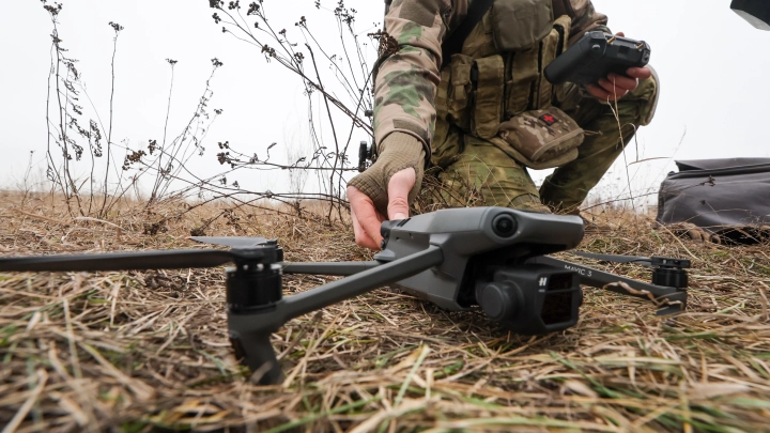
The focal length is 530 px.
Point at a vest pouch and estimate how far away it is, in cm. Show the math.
Position in the image: (540, 138)
Edge pixels: (492, 140), (583, 138)
Apparent size = sqrt((583 - 492)**2 + (140 - 138)**2) = 91 px
Physical size ~ 17.6 cm
Distance from the camera = focal length * physical size / apparent size = 530 * 17.6 / 91 = 102.5 cm
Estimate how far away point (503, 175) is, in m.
0.981
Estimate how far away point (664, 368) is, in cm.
33.9
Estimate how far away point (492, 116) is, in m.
1.038
